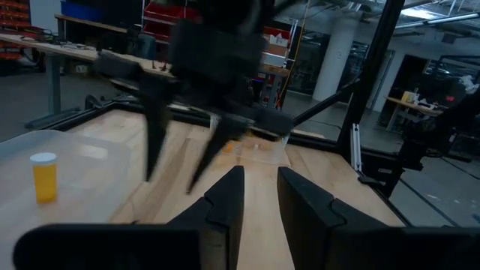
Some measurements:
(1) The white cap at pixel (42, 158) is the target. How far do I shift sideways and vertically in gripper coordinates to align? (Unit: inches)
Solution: Shift 10.4 inches to the left and 2.9 inches down.
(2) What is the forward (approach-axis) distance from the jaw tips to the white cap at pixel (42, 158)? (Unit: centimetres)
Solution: Roughly 18.1 centimetres.
